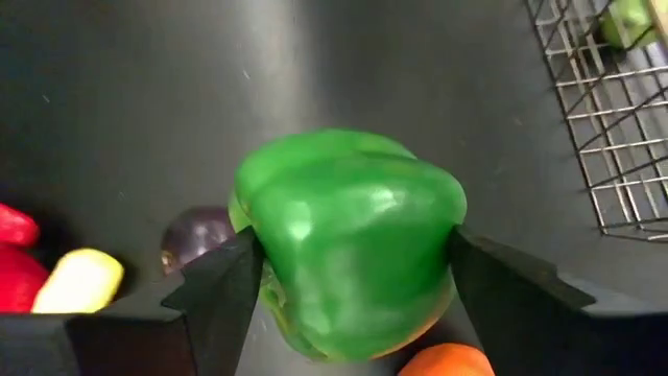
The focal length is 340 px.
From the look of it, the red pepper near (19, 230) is 249 millimeters from the camera.
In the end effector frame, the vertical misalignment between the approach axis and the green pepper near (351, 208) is 19 millimeters up.
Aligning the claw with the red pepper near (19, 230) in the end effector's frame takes 243 millimeters left and 62 millimeters down.
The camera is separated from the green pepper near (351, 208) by 90 millimeters.
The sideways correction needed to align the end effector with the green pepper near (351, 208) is 6 millimeters left.
